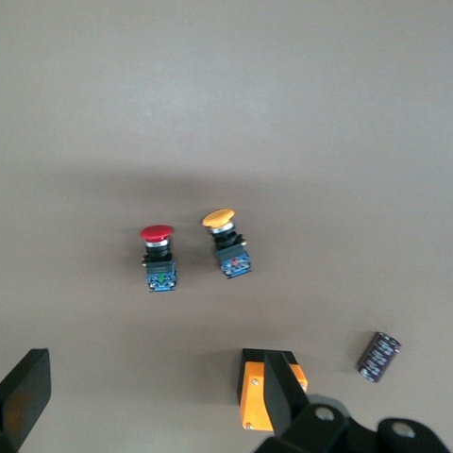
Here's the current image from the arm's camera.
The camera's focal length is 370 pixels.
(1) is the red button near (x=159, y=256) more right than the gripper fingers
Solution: No
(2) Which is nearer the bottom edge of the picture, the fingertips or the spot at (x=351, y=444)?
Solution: The spot at (x=351, y=444)
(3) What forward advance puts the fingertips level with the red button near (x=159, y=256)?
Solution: 28.3 centimeters
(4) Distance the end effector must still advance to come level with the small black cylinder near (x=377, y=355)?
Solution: 30.1 centimeters
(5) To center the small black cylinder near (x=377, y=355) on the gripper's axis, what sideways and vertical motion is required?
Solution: Right 27.1 centimeters, down 14.6 centimeters
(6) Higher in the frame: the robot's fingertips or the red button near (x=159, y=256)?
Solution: The red button near (x=159, y=256)
